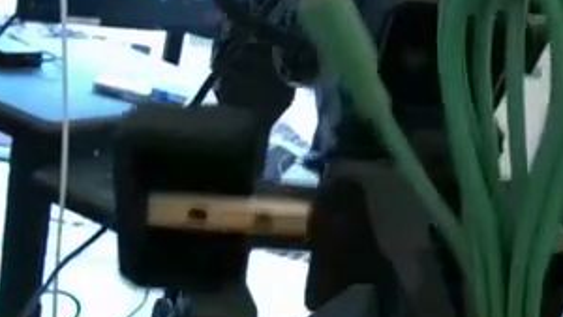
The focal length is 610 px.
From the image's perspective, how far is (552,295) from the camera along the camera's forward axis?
22.0 centimetres

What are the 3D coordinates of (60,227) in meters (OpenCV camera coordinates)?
(-0.351, 0.117, 1.084)

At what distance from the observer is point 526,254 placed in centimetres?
10.5

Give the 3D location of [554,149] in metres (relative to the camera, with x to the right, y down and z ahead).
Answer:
(0.048, -0.002, 0.101)

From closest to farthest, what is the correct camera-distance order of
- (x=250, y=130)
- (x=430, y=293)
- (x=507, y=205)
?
(x=507, y=205), (x=430, y=293), (x=250, y=130)

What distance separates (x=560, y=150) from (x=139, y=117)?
0.128 m

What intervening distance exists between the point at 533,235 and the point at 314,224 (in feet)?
0.321

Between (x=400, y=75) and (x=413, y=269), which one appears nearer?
(x=413, y=269)

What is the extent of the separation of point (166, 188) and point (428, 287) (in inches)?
3.35

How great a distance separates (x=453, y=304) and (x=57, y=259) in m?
1.104

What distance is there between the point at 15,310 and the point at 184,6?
64.0cm

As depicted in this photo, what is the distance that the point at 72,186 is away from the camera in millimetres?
1009

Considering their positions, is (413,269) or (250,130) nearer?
(413,269)

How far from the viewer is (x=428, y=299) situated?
156 mm

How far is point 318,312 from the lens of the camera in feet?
0.301

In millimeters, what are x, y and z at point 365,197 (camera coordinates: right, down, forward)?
(25, 12, 179)

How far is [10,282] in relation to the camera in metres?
1.113

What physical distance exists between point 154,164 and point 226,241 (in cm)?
3.7

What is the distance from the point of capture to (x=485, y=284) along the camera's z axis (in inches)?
4.30

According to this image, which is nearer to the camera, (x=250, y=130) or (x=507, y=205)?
(x=507, y=205)

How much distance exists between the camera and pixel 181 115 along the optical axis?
0.197 meters

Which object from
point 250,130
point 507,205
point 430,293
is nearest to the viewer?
point 507,205

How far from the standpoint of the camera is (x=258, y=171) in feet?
0.651
